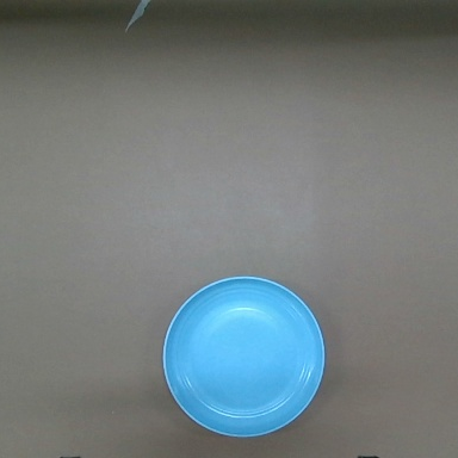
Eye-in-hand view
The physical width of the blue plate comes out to 20 cm.
